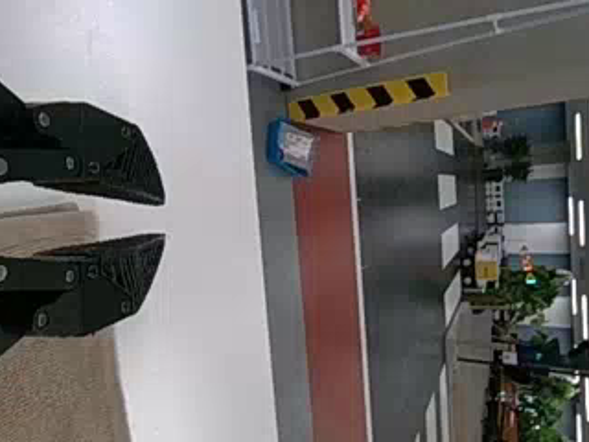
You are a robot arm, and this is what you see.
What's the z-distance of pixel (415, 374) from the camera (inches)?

173.1

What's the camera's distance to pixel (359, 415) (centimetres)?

294.9

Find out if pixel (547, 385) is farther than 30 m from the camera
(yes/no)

no

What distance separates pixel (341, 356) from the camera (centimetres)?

269.5

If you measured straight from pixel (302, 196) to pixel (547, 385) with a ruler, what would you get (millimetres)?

12725

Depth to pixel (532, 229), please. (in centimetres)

1306.9

